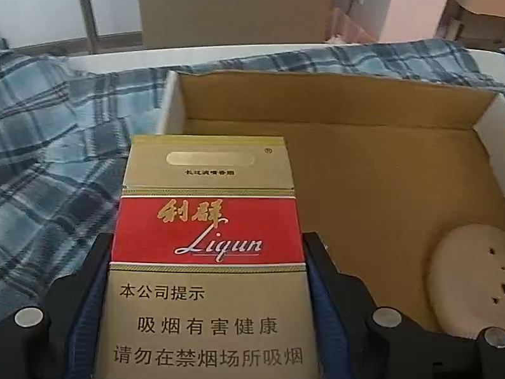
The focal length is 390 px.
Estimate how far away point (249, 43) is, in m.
1.06
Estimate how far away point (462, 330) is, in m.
0.15
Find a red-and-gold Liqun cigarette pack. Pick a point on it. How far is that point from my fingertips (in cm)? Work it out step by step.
Where the fingertips would meet: at (207, 242), depth: about 13.1 cm
Red-and-gold Liqun cigarette pack: at (208, 252), depth: about 10.4 cm
Forward = object depth - fingertip depth = 10.4 - 13.1 = -2.7 cm
Right of the fingertips: about 0.1 cm
Down from the fingertips: about -0.4 cm
Distance = sqrt(forward^2 + right^2 + down^2) = sqrt((-2.7)^2 + 0.1^2 + (-0.4)^2) = 2.7 cm
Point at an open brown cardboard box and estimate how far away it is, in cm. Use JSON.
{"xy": [336, 118], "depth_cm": 25.1}
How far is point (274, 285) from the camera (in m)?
0.10
